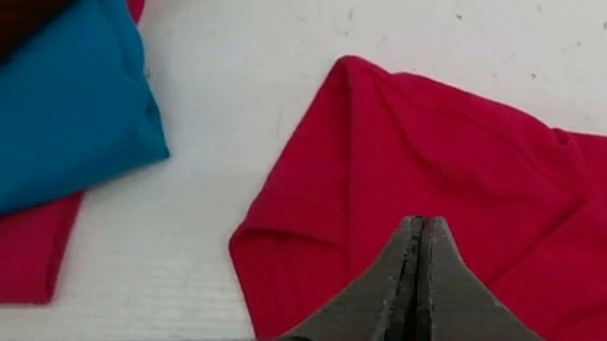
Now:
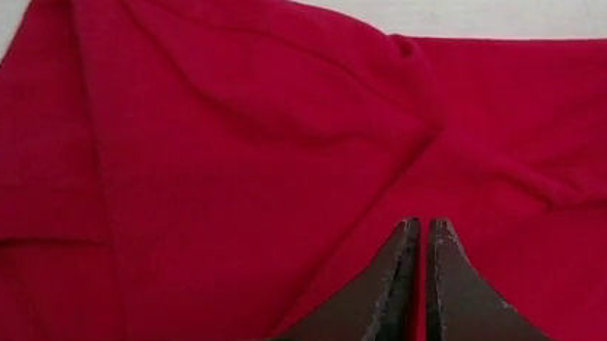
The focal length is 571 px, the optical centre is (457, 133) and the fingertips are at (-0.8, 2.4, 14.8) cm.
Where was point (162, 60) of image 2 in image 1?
[396, 129]
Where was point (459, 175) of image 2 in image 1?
[596, 240]
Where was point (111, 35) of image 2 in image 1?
[369, 110]
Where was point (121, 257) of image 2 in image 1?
[352, 259]
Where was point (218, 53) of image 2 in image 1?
[431, 128]
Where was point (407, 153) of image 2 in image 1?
[557, 218]
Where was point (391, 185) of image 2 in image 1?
[542, 240]
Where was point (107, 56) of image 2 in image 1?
[365, 122]
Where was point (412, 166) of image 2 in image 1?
[559, 227]
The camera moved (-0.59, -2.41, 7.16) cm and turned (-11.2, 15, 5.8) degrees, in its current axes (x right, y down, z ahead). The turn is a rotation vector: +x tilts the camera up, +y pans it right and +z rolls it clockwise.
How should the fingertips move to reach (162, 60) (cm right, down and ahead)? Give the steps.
Match in image 1: (396, 129)
Lens distortion: small
With the camera's turn undone = (396, 129) rotated by (11.2, -15, -5.8) degrees = (227, 26)
Parallax in x = 227 - 162 = 65 px
Pixels from centre = 227 - 457 = -230 px
Depth = (focal length × move right - pixels from centre × move ahead) / parallax = (571 × (-0.59) - (-230) × 7.16) / 65 = (-336.89 - (-1646.8)) / 65 = 1309.91 / 65 = 20.2 cm
Right of the camera = (x - centre x) × depth / focal length = (162 - 457) × 20.2 / 571 = -10.4 cm
Down from the camera = (y - centre y) × depth / focal length = (60 - 133) × 20.2 / 571 = -2.6 cm
From the fingertips = (right, down, depth) - fingertips = (-10.4, -2.6, 20.2) - (-0.8, 2.4, 14.8) = (-9.6, -5.0, 5.4) cm
Between the fingers? no
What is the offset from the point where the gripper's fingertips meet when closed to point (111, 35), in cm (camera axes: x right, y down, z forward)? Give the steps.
Match in image 1: (369, 110)
Lens distortion: small
With the camera's turn undone = (369, 110) rotated by (11.2, -15, -5.8) degrees = (192, 7)
Parallax in x = 192 - 111 = 81 px
Pixels from centre = 192 - 457 = -265 px
Depth = (focal length × move right - pixels from centre × move ahead) / parallax = (571 × (-0.59) - (-265) × 7.16) / 81 = (-336.89 - (-1897.4)) / 81 = 1560.51 / 81 = 19.3 cm
Right of the camera = (x - centre x) × depth / focal length = (111 - 457) × 19.3 / 571 = -11.7 cm
Down from the camera = (y - centre y) × depth / focal length = (35 - 133) × 19.3 / 571 = -3.3 cm
From the fingertips = (right, down, depth) - fingertips = (-11.7, -3.3, 19.3) - (-0.8, 2.4, 14.8) = (-10.9, -5.7, 4.5) cm
Between the fingers? no
